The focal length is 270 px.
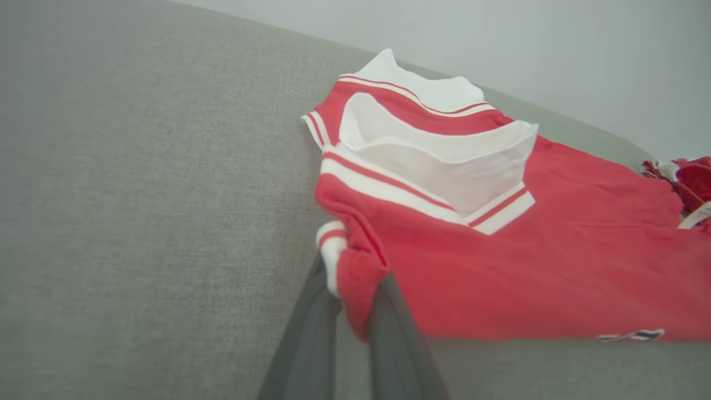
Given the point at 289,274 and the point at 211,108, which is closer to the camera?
the point at 289,274

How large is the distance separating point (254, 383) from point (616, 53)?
0.819 m

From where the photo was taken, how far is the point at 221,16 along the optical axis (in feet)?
0.929

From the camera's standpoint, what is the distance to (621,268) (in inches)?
7.71

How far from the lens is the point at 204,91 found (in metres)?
0.192

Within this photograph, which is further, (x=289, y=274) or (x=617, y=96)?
(x=617, y=96)

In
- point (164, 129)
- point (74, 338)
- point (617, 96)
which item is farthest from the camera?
point (617, 96)

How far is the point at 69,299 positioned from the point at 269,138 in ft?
0.424

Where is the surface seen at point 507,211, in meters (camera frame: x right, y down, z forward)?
(0.106, 0.000, 0.187)

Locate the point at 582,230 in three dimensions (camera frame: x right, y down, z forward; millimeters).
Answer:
(181, 15, 210)

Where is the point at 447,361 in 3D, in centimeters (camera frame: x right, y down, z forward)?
(4.7, 7.6, 13.5)

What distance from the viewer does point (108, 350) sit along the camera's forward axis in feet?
0.313

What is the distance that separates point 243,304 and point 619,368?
23.1cm

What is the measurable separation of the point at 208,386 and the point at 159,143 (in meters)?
0.132

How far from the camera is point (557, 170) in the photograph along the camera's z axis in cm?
26.2

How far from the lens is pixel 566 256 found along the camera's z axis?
0.183m

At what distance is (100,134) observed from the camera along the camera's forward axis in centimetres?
14.6

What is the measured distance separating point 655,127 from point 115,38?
1.088 meters

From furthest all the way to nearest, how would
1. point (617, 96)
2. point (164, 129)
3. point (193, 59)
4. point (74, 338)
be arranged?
point (617, 96) → point (193, 59) → point (164, 129) → point (74, 338)

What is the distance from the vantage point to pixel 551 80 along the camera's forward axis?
1.855ft

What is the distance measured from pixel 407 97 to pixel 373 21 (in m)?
0.327

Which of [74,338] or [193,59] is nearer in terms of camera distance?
[74,338]

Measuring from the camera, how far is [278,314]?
121mm
